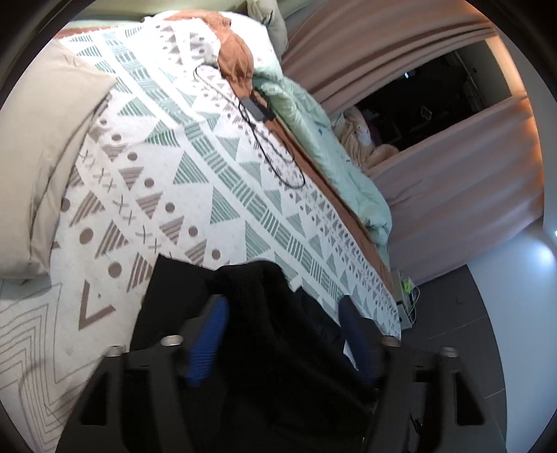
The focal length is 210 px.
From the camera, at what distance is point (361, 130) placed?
124.8 centimetres

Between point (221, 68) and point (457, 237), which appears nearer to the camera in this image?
point (221, 68)

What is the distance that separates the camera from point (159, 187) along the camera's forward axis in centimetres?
26.1

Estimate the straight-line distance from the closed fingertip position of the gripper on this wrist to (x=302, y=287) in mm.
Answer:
340

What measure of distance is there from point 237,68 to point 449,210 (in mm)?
1770

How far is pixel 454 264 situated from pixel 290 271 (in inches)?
84.63

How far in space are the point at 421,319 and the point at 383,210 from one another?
121.5cm

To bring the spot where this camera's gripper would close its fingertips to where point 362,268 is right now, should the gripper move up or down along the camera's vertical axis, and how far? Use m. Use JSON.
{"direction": "down", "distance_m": 0.067}

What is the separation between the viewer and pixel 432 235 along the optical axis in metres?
1.52

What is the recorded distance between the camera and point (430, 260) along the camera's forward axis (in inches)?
66.08

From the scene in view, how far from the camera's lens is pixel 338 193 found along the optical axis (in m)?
0.91

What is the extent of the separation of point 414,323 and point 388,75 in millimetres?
2031

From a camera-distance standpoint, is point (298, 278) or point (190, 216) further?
point (298, 278)

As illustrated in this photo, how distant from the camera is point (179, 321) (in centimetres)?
20.4

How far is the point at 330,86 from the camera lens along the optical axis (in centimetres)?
107.6

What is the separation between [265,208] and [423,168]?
1317mm

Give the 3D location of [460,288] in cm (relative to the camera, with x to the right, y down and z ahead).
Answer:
(179.2, 44.6, 153.4)

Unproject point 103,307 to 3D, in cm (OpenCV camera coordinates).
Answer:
(-16.6, 6.1, 14.7)

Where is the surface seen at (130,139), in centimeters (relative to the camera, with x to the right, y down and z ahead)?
(-21.8, -15.2, 23.3)

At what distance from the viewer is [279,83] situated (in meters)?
0.77

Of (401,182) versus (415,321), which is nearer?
(401,182)

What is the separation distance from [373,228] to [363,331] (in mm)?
1131

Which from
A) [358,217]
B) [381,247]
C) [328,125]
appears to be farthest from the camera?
[381,247]

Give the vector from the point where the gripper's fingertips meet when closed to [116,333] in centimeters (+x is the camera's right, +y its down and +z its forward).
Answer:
(-15.4, 5.1, 1.7)

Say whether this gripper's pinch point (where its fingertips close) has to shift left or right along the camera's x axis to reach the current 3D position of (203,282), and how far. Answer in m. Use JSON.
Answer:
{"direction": "left", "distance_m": 0.091}

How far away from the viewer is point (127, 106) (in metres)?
0.24

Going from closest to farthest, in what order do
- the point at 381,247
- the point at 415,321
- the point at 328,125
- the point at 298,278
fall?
1. the point at 298,278
2. the point at 328,125
3. the point at 381,247
4. the point at 415,321
